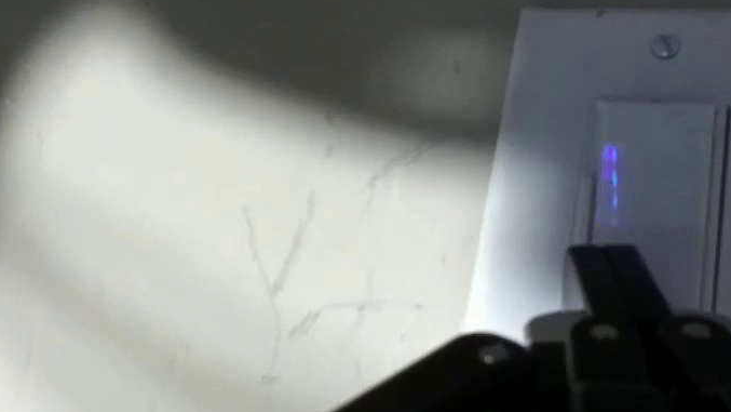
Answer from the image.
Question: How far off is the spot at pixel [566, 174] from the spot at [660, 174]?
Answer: approximately 23 mm

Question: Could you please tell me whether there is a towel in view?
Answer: No, there is no towel in view.

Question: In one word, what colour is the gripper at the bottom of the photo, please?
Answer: Black

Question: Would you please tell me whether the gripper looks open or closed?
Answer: The gripper appears to be closed.

